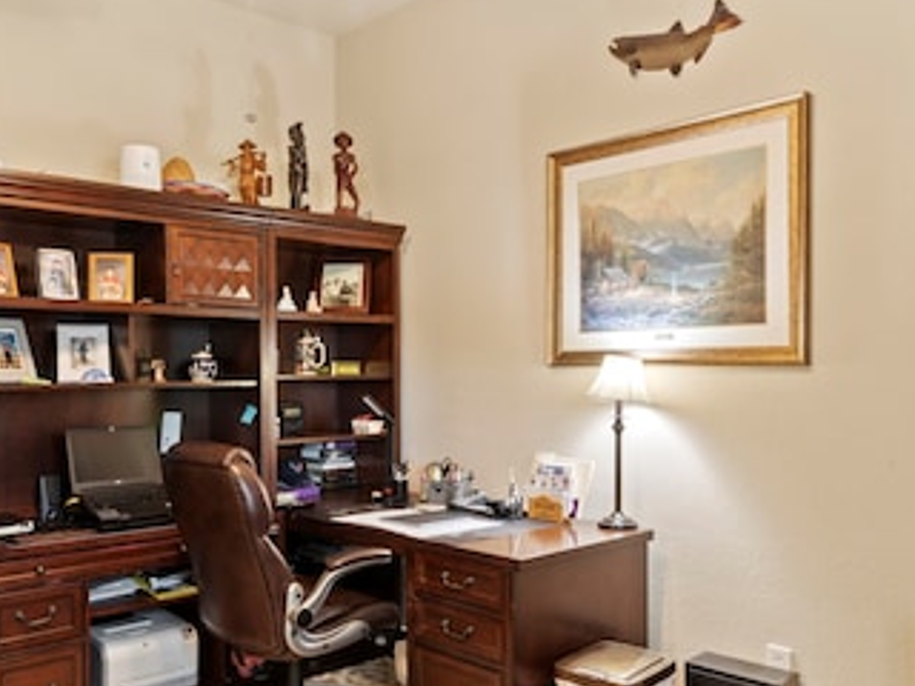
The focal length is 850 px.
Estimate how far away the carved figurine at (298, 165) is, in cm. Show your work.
Edge pixels: (298, 122), (298, 209)
True span ~ 39.0 cm
Apparent span = 209 - 122 = 87 px
Depth = focal length * true span / apparent span = 850 * 39.0 / 87 = 381.0 cm
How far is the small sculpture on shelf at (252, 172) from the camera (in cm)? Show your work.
Edge pixels: (245, 138), (259, 205)
True span ~ 29.7 cm
Apparent span = sqrt((259 - 245)**2 + (205 - 138)**2) = 68 px
Depth = focal length * true span / apparent span = 850 * 29.7 / 68 = 371.2 cm
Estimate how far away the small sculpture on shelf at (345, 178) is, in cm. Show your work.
Edge pixels: (343, 131), (349, 214)
True span ~ 38.6 cm
Apparent span = sqrt((349 - 343)**2 + (214 - 131)**2) = 83 px
Depth = focal length * true span / apparent span = 850 * 38.6 / 83 = 395.3 cm
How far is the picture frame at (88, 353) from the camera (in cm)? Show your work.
Edge pixels: (84, 323), (84, 384)
True span ~ 23.8 cm
Apparent span = 384 - 323 = 61 px
Depth = focal length * true span / apparent span = 850 * 23.8 / 61 = 331.6 cm
